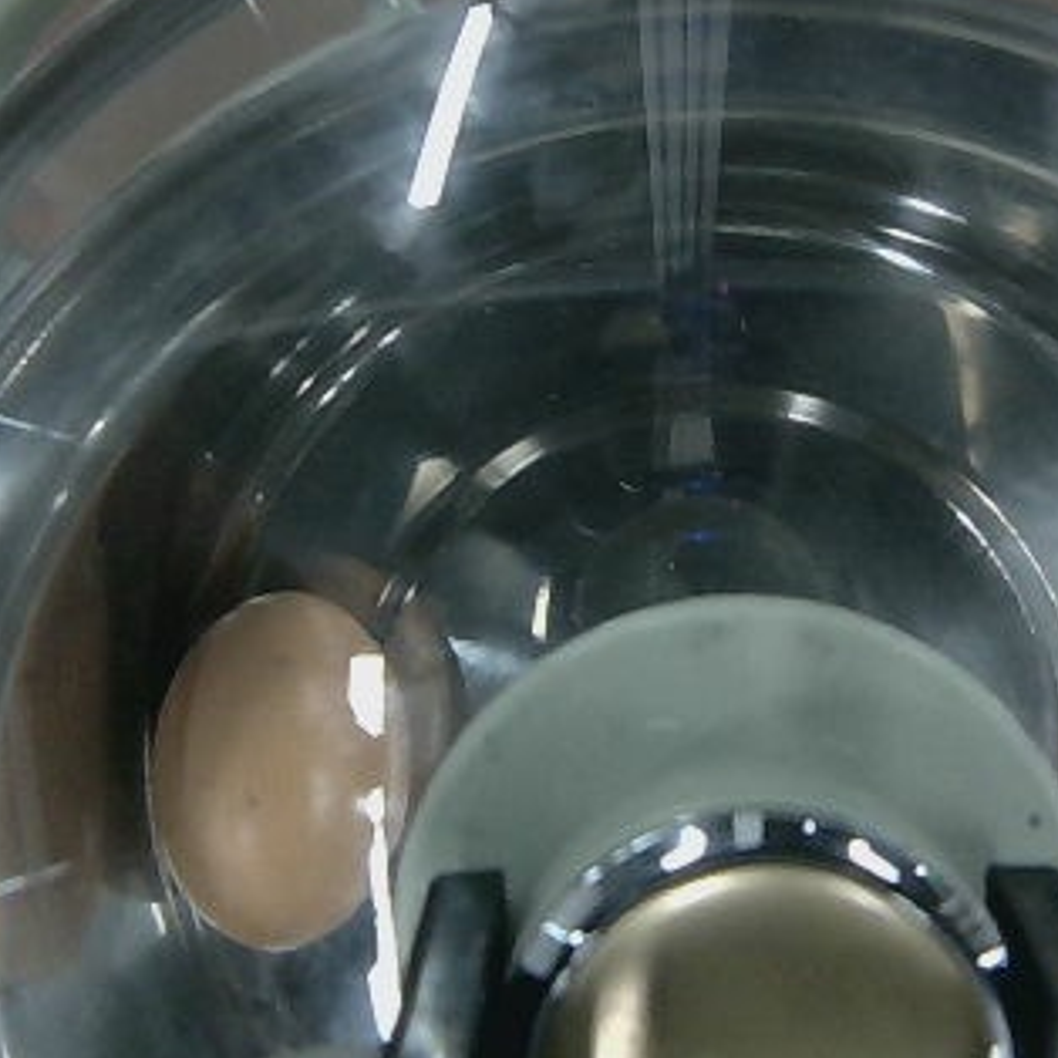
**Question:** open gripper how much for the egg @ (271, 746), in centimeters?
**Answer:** 3.9 centimeters

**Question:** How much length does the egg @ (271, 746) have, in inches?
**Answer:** It comes to about 2.3 inches.

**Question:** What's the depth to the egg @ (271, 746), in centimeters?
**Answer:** Estimated at 25.4 centimeters.

